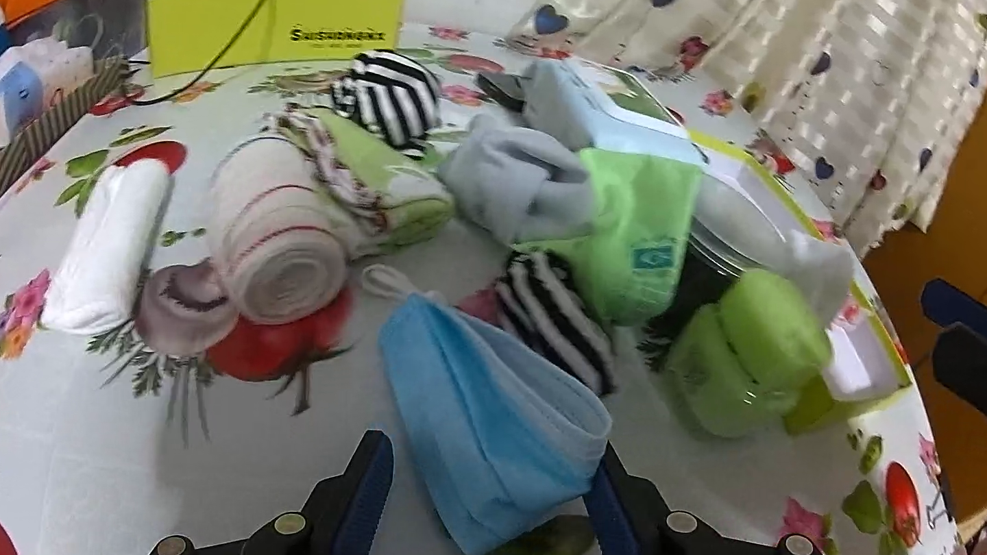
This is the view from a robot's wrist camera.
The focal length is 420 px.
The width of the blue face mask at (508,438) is 0.05 m.
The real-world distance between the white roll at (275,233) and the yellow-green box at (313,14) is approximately 0.34 m.
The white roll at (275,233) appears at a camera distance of 0.12 m.
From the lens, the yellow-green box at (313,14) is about 0.29 m away.
